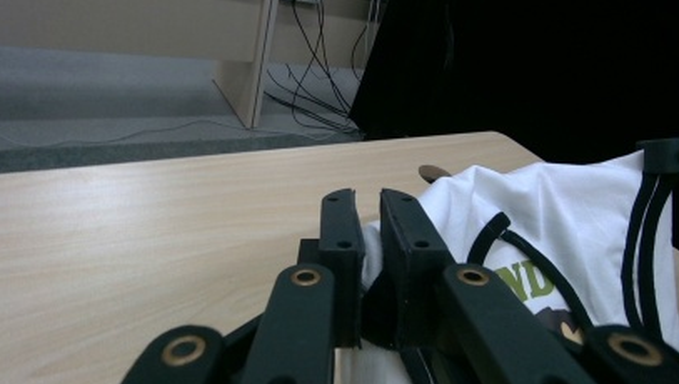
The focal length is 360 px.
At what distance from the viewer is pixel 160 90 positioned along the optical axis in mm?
1757

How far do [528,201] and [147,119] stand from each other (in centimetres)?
166.6

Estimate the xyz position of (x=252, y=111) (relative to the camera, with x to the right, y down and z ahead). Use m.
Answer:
(-0.402, -0.375, 1.678)

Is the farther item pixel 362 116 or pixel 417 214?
pixel 362 116

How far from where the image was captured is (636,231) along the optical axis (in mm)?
252

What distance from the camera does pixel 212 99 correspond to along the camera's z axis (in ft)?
6.061

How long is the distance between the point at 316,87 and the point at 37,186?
201.0 cm

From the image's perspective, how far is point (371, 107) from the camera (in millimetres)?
1614

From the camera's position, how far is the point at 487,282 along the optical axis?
0.072m

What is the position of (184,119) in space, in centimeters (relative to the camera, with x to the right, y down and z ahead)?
(-70.7, -33.1, 164.3)

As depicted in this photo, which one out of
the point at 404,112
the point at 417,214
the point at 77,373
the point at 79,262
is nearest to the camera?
the point at 417,214

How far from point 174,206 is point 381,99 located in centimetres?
133.9

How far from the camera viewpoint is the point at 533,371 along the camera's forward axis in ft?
0.161

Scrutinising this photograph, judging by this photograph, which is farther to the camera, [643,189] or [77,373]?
[643,189]

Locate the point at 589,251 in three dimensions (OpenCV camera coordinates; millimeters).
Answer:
(171, 40, 246)

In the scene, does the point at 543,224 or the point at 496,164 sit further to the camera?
the point at 496,164

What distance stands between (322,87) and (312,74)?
117mm

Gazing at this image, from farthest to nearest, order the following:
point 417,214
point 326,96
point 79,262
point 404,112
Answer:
point 326,96 → point 404,112 → point 79,262 → point 417,214

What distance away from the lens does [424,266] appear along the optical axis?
80 millimetres

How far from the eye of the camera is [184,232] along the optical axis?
26.9cm

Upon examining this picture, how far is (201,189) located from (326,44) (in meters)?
1.474

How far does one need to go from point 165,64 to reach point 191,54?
686 mm

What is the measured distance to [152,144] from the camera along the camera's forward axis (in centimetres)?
145.5
